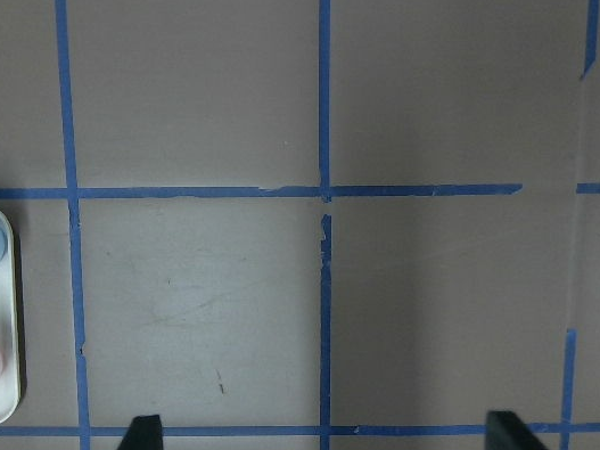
depth of the point at (236, 174)
(in centimeters) Digits only. 49.7
Estimate the camera's range to the point at (329, 16). (in centimeters) Digits only. 48.4
what depth is the point at (553, 295) at
(in centimeters) Digits only. 52.0
For this image, determine the depth of the point at (112, 158). (in centimeters) Digits only. 49.1
If I drew a straight line from the point at (329, 16) to the point at (553, 295), how long would it be in centimeters? Digits only. 34.0
